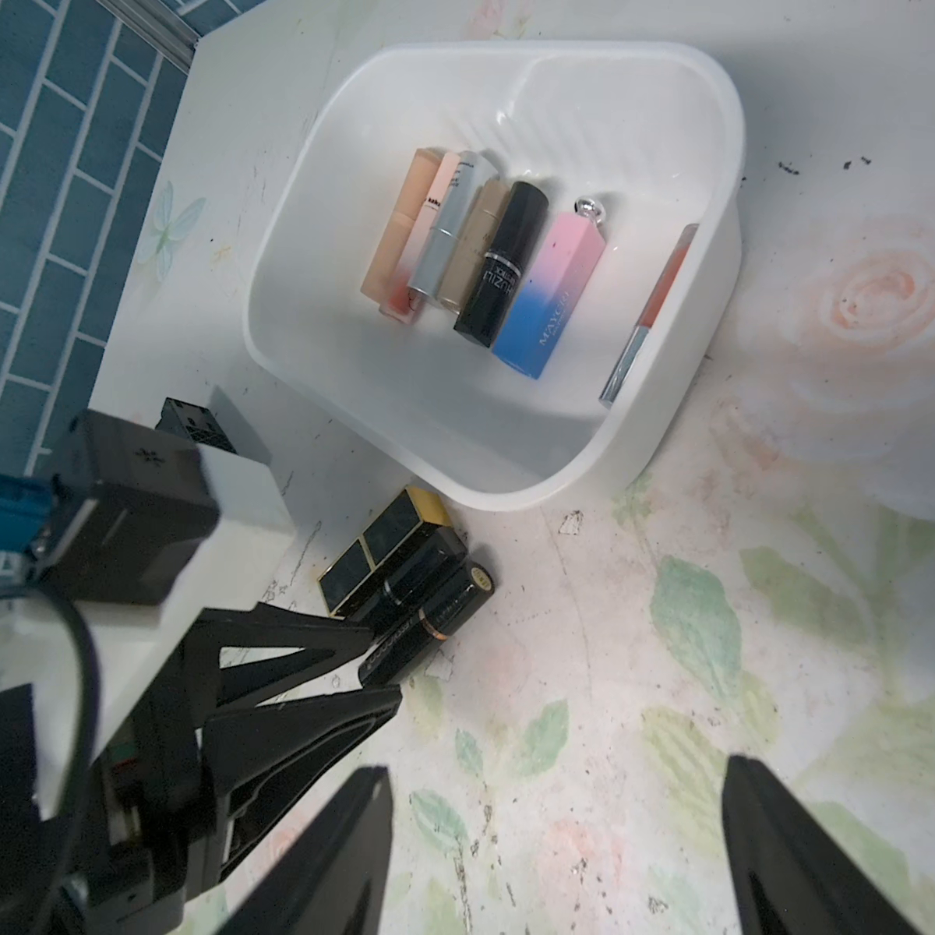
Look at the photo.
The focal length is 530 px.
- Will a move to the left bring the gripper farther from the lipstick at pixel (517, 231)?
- Nope.
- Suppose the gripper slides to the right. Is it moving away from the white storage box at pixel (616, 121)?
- Nope.
